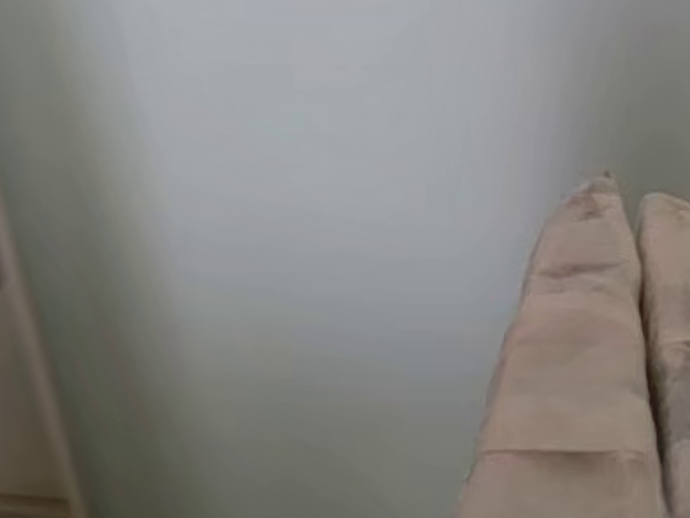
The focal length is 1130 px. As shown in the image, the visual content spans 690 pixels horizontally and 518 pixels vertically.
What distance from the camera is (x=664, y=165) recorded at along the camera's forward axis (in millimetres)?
637

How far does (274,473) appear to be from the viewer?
2.815ft

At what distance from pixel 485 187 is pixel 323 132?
3.94 inches

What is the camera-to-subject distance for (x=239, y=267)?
29.60 inches

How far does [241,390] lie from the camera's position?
81.7 cm

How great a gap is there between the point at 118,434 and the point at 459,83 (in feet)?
1.31

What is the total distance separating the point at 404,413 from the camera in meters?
0.79

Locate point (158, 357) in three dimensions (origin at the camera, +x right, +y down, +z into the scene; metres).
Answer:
(-0.124, 0.069, 0.815)

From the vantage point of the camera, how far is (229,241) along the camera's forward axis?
2.436 ft

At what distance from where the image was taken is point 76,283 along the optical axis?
793 millimetres

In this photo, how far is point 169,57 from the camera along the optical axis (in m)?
0.68

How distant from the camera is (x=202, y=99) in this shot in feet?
2.25

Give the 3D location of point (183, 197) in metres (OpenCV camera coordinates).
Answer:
(-0.096, -0.038, 0.731)

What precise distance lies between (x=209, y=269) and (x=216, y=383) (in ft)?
0.33

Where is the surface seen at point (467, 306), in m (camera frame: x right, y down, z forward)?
(0.082, 0.031, 0.727)
